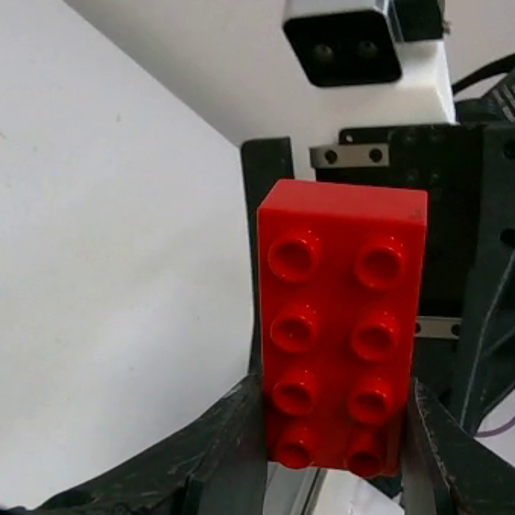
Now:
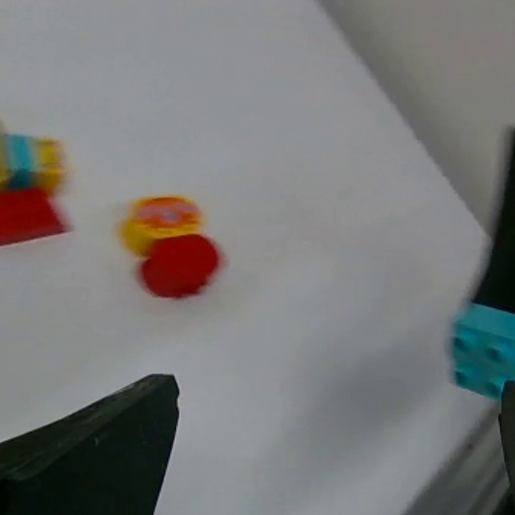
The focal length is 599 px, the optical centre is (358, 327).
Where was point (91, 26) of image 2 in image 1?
out of view
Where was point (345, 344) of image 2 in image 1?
[140, 328]
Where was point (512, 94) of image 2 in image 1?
[256, 25]
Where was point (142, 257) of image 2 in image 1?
out of view
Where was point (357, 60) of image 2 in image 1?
[79, 16]
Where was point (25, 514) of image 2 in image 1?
on the gripper
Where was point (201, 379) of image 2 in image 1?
out of view
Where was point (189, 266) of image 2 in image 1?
out of view
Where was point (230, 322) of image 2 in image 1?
out of view
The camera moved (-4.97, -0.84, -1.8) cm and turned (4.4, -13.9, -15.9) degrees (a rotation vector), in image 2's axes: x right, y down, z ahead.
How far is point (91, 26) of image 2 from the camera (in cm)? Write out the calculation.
In image 1: out of view, so can't triangulate
Estimated depth: about 57.2 cm
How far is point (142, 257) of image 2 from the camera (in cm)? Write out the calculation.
In image 1: out of view, so can't triangulate
Estimated depth: about 48.8 cm
